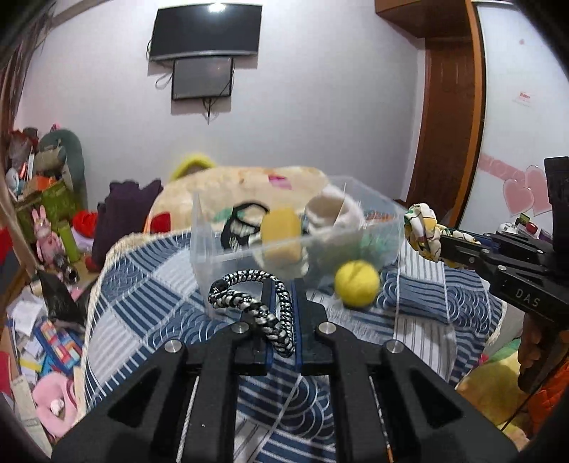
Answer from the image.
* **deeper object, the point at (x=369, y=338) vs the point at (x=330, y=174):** the point at (x=330, y=174)
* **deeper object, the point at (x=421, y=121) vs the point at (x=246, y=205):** the point at (x=421, y=121)
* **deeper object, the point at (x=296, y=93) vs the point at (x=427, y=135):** the point at (x=427, y=135)
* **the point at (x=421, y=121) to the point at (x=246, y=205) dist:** 239 centimeters
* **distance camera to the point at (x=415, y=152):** 197 centimeters
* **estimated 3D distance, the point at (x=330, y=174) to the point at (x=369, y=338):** 178 centimeters
